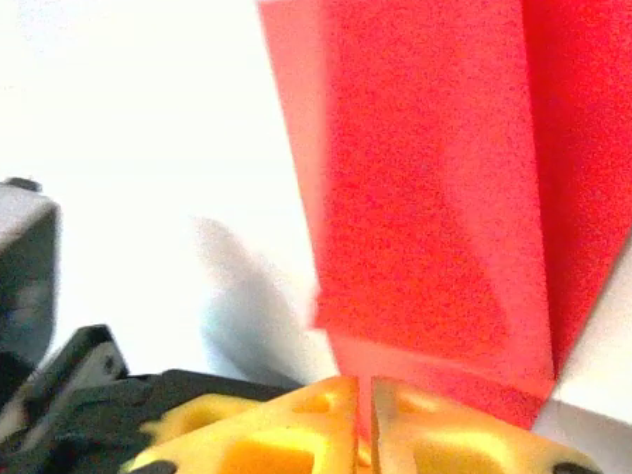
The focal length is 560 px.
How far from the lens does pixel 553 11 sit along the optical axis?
0.065 m

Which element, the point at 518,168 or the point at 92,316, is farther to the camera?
the point at 92,316

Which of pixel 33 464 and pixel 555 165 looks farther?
pixel 33 464

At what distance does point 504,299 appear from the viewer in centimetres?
8.7

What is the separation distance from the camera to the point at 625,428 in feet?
0.268

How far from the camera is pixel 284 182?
0.414 feet

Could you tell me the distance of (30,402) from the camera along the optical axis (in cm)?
15.0

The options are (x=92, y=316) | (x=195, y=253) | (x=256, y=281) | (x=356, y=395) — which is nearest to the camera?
(x=356, y=395)

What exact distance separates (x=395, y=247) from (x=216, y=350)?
11.7cm

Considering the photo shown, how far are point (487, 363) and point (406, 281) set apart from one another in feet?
0.067

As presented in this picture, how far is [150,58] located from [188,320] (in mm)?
100

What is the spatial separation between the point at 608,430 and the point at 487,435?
2.7 cm

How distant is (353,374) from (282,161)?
0.053m

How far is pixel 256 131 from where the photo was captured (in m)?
0.127

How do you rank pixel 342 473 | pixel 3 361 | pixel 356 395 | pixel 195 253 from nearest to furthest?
pixel 342 473 → pixel 356 395 → pixel 3 361 → pixel 195 253

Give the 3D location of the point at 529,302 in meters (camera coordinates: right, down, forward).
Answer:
(0.033, 0.010, 0.084)

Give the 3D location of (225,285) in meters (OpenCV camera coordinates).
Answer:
(-0.028, 0.015, 0.174)

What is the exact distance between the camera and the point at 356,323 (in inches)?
4.81

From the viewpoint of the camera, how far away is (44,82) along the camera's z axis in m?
0.234

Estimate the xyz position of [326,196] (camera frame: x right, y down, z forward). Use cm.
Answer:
(0.2, -0.8, 11.5)

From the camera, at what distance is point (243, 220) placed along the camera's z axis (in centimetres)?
14.8
